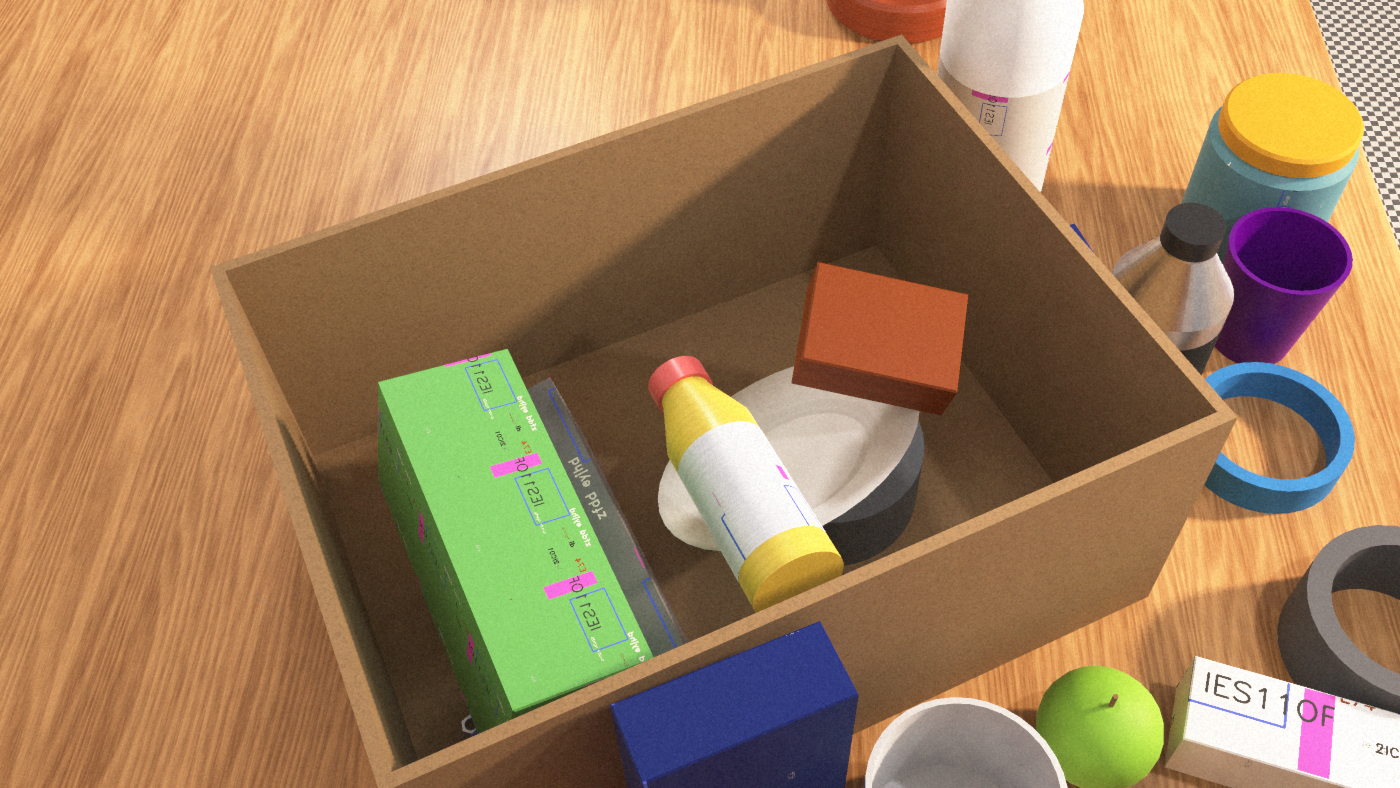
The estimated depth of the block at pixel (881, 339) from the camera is 0.648 m.
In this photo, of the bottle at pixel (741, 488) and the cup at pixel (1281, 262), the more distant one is the cup.
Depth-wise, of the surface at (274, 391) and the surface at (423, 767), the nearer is the surface at (423, 767).
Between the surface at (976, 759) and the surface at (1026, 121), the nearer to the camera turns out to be the surface at (976, 759).
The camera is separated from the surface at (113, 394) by 0.842 m.
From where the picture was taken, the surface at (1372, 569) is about 0.715 m away.
